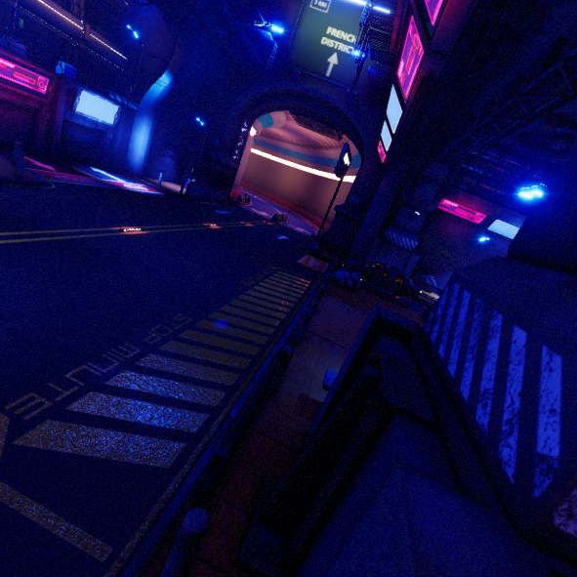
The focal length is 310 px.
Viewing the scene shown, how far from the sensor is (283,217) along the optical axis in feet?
125

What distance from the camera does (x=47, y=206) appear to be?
11.9 metres

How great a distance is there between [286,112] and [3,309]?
3721cm

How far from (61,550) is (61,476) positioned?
83cm

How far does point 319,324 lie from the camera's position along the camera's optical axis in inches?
426

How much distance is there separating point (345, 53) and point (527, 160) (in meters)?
16.3

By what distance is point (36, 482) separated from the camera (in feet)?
11.5

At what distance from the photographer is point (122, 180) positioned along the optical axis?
22882 millimetres

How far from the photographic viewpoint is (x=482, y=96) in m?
18.7

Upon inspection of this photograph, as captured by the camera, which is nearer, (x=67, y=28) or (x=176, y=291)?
(x=176, y=291)

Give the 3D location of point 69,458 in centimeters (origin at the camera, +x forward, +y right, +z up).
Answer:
(388, -276, -214)

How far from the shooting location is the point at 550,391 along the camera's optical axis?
1753mm

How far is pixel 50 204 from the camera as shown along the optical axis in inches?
482

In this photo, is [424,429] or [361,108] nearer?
[424,429]

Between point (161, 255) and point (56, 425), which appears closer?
point (56, 425)

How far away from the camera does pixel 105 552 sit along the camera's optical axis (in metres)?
3.17

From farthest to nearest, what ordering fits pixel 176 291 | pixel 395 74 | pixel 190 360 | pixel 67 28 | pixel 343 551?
pixel 67 28
pixel 395 74
pixel 176 291
pixel 190 360
pixel 343 551

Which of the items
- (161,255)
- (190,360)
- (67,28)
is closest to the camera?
(190,360)

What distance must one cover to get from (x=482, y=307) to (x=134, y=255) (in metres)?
10.7

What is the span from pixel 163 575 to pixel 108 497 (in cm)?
135

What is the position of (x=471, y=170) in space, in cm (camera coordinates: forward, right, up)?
(2562, 1482, 956)

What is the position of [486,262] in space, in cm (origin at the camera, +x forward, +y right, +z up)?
(362, 229, 30)

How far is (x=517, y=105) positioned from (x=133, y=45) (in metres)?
31.5
